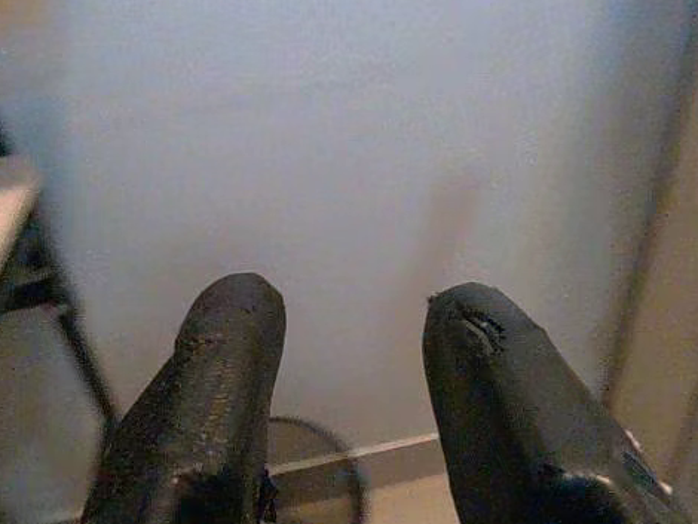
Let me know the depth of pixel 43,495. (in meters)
Looks like 0.837 meters.

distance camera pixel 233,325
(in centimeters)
It's 7.8 centimeters away.

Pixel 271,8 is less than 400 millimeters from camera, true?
No.

